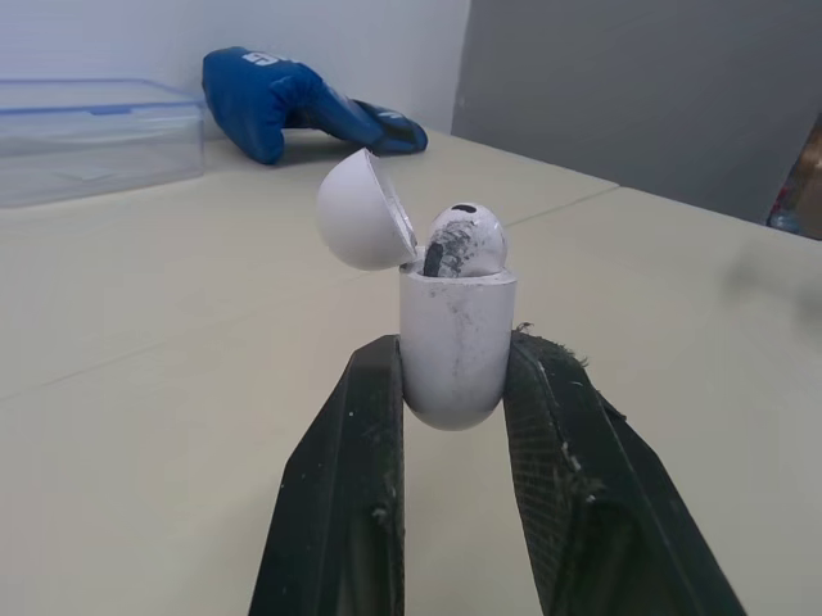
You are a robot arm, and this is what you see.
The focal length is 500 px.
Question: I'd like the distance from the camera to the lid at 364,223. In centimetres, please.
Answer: around 8.1 cm

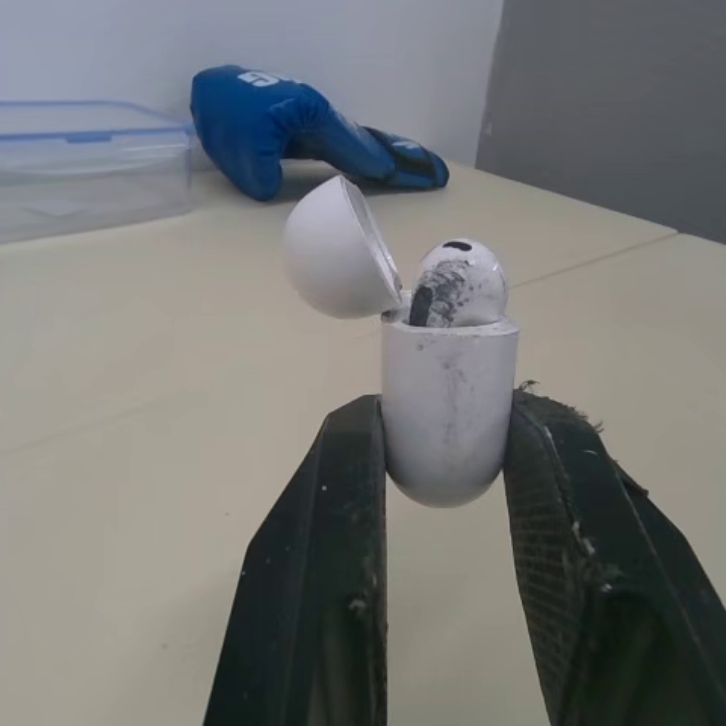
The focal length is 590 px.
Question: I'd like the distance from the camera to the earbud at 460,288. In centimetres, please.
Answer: around 8.2 cm

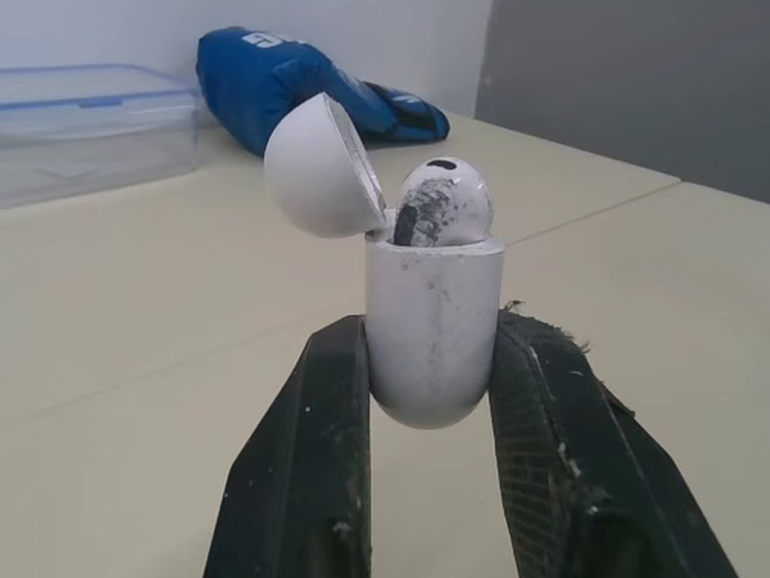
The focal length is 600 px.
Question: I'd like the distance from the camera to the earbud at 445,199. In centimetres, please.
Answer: around 8.2 cm

